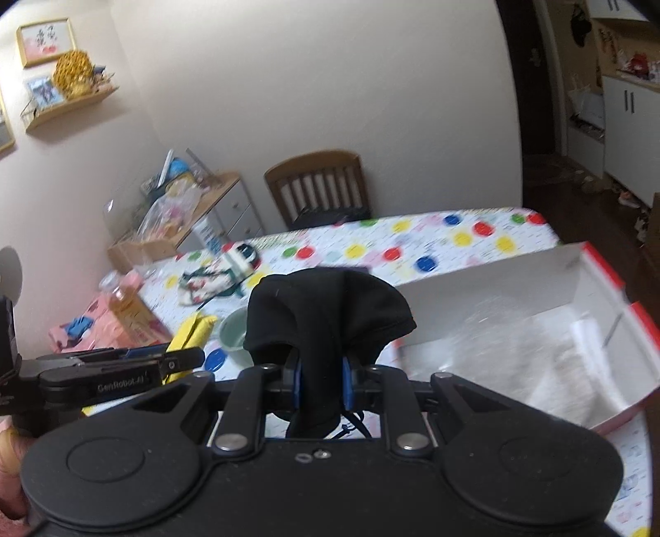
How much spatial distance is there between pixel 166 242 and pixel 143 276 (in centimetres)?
12.7

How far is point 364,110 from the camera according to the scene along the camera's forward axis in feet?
3.456

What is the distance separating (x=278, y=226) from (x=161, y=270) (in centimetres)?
72.7

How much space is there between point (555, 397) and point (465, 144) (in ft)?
3.700

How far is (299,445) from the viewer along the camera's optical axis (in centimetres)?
6.1

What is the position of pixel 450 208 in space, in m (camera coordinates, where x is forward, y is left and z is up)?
(1.251, -0.555, 0.320)

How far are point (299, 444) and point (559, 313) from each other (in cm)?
41.8

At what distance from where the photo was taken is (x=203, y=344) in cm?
23.9

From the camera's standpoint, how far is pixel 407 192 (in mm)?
1244

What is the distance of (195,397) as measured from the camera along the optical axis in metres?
0.080

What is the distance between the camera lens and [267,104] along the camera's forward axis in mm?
1082

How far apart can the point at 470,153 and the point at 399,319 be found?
1.215m

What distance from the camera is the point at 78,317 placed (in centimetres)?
77.1

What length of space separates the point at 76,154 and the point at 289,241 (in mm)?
909

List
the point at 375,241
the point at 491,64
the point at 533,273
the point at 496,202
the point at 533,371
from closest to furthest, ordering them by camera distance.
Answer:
the point at 533,371 < the point at 533,273 < the point at 375,241 < the point at 491,64 < the point at 496,202

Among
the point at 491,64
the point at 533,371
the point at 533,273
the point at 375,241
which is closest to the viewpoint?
the point at 533,371

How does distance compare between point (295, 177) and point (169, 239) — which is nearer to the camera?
point (169, 239)

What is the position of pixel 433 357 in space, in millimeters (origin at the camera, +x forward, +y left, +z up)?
(353, -134, -94)

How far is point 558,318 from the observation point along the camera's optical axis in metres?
0.320

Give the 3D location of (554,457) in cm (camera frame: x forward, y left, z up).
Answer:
(4.5, -5.0, -3.9)

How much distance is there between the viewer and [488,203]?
1.201 meters

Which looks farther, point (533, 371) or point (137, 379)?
point (533, 371)

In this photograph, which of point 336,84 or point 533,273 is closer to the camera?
point 533,273
